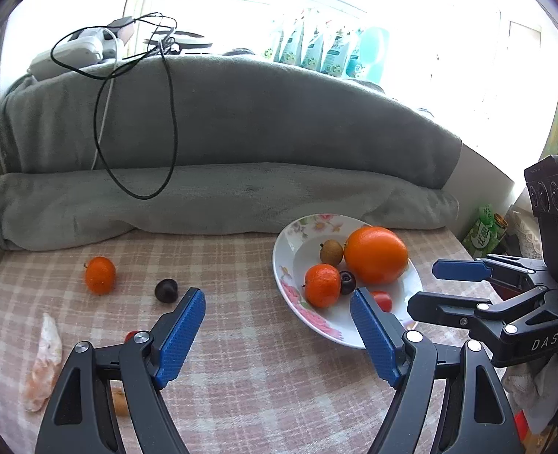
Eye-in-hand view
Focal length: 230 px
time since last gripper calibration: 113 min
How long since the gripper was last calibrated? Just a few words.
113 min
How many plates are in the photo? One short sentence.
There is one plate.
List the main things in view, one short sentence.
There's a floral plate holding fruit, more fruit on a woven surface, grey cushions, a black cable, a green can or bottle and black gripper parts with blue tips.
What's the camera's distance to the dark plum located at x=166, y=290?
About 18.4 cm
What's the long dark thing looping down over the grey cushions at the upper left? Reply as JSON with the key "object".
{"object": "black cable"}
